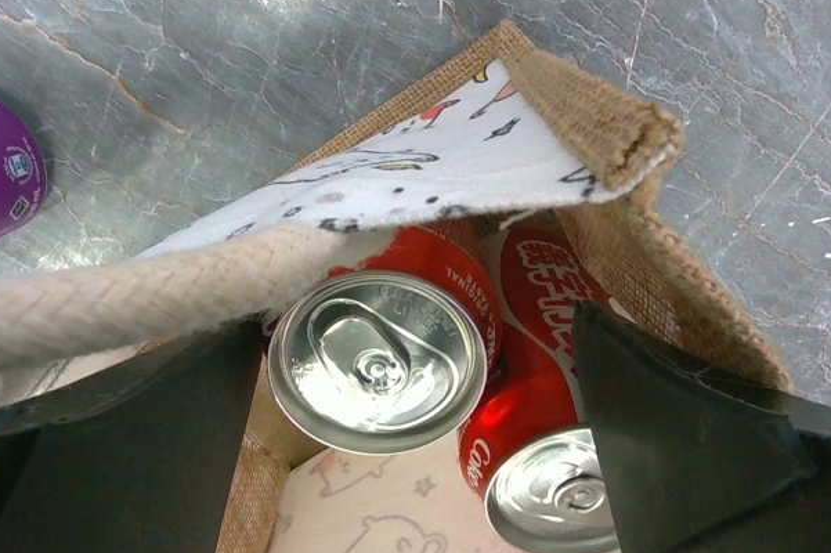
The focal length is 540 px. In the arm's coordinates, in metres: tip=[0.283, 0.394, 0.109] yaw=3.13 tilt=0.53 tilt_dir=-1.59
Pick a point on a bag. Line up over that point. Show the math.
Bag: pixel (624, 140)
Spot straight below the gripper: (416, 319)
Offset right in the image ~ 0.027 m
Offset up in the image ~ 0.058 m
Image right, in the arm's axes = (cos(yaw), sin(yaw)) = (cos(3.13), sin(3.13)) = (-1.000, 0.012)
Image up, in the arm's axes = (-sin(yaw), cos(yaw)) = (-0.012, -1.000)
Move = offset right * image right + offset up * image up = 0.027 * (-1.000, 0.012) + 0.058 * (-0.012, -1.000) = (-0.028, -0.058) m
Target = tip + move = (0.283, 0.394) + (-0.028, -0.058) = (0.255, 0.336) m
Distance to move = sqrt((-0.028)**2 + (-0.058)**2) = 0.064 m
Already lined up (within 0.02 m)? 0.064 >= 0.02, so no
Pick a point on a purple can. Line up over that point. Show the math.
Purple can: pixel (13, 166)
Spot straight below the gripper: (416, 319)
Offset right in the image ~ -0.154 m
Offset up in the image ~ 0.029 m
Image right, in the arm's axes = (cos(yaw), sin(yaw)) = (cos(3.13), sin(3.13)) = (-1.000, 0.012)
Image up, in the arm's axes = (-sin(yaw), cos(yaw)) = (-0.012, -1.000)
Move = offset right * image right + offset up * image up = -0.154 * (-1.000, 0.012) + 0.029 * (-0.012, -1.000) = (0.154, -0.031) m
Target = tip + move = (0.283, 0.394) + (0.154, -0.031) = (0.437, 0.363) m
Distance to move = sqrt(0.154**2 + (-0.031)**2) = 0.157 m
Already lined up (within 0.02 m)? 0.157 >= 0.02, so no
